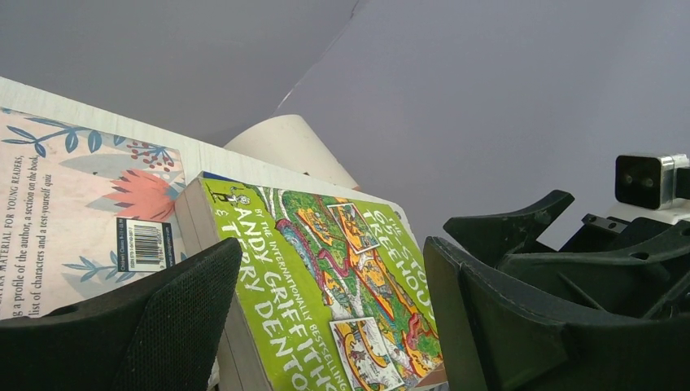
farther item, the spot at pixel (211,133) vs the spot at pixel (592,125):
the spot at pixel (211,133)
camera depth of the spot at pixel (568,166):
60.2 cm
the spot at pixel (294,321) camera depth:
15.8 cm
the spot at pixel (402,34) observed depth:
65.7 cm
